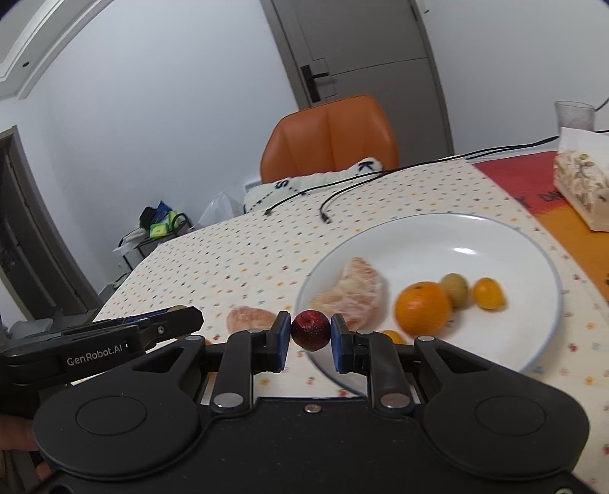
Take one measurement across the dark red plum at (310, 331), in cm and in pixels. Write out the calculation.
True span ≈ 1.9 cm
Edges: (310, 309), (310, 351)
Span in the image = 351 - 309 = 42 px
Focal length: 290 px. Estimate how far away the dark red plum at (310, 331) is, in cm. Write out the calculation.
Depth = focal length · true span / span in the image = 290 · 1.9 / 42 = 13.1 cm
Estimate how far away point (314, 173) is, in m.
0.928
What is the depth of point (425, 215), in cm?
27.4
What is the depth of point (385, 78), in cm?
140.5
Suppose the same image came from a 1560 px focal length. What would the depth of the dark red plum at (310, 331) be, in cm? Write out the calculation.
Depth = focal length · true span / span in the image = 1560 · 1.9 / 42 = 70.6 cm
